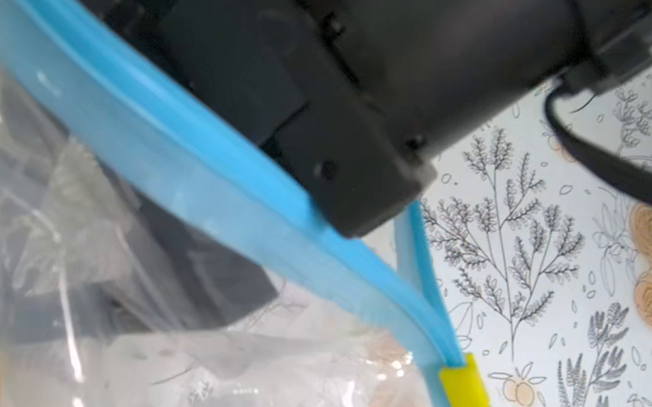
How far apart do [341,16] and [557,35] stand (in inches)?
1.45

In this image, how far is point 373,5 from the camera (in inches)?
3.94

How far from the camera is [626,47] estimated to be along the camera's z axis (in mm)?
113

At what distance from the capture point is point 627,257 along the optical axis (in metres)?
0.349

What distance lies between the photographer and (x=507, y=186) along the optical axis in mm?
327

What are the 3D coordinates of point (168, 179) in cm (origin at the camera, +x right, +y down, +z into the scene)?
(-2.4, -0.3, 7.8)

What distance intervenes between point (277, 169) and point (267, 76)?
0.017 metres

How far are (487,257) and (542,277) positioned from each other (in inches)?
1.30

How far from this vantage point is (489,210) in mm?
317

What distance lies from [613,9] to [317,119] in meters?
0.053

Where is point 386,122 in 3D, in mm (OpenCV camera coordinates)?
(9, -13, 101)

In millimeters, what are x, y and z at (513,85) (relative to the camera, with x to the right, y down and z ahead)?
(32, -20, 110)

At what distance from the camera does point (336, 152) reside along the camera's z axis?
9.2 centimetres

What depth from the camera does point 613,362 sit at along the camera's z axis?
0.322m

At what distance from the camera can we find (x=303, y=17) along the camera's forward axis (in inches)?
3.70

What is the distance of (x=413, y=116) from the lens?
0.344 ft

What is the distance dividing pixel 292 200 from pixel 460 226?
226 millimetres
